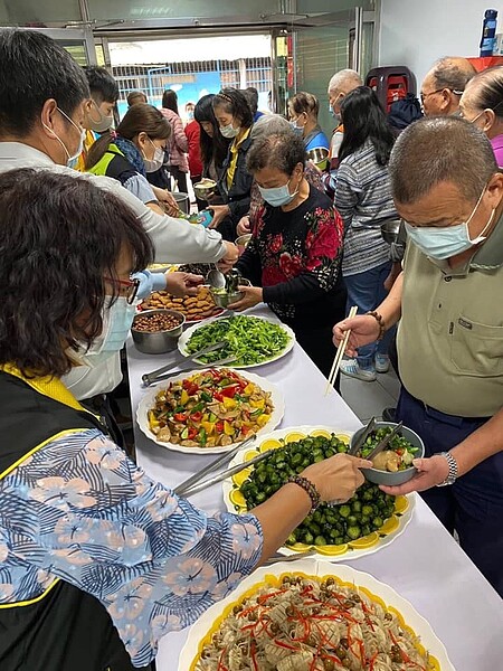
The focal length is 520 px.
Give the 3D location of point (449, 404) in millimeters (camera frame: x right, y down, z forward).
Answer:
(576, 200, 1513)

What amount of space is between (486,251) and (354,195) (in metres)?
2.13

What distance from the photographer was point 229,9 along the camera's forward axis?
6738 mm

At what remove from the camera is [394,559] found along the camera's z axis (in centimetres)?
120

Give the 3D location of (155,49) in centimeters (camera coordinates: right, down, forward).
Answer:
(-135, -403, 736)

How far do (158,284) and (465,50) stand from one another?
3612mm

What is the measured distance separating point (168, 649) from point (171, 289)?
1.62 metres

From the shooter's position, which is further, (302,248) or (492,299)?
(302,248)

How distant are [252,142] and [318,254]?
59 cm

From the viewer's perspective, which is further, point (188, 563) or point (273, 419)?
point (273, 419)

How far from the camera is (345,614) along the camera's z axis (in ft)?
3.41

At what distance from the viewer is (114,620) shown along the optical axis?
2.63 ft

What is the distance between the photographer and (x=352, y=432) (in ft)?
5.19

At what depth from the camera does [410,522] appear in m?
1.29

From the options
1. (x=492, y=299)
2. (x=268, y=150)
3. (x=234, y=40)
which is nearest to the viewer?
(x=492, y=299)

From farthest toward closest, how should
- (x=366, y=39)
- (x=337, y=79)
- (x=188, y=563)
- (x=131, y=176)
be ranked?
(x=366, y=39) → (x=337, y=79) → (x=131, y=176) → (x=188, y=563)

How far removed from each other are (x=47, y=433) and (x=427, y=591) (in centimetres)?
87

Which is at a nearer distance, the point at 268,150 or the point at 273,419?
the point at 273,419

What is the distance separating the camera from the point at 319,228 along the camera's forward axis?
223 cm

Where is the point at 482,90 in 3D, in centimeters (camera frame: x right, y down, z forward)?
(106, -113, 239)

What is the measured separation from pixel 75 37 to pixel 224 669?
696 centimetres

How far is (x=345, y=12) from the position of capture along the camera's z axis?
225 inches

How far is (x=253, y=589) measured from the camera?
1.12 m
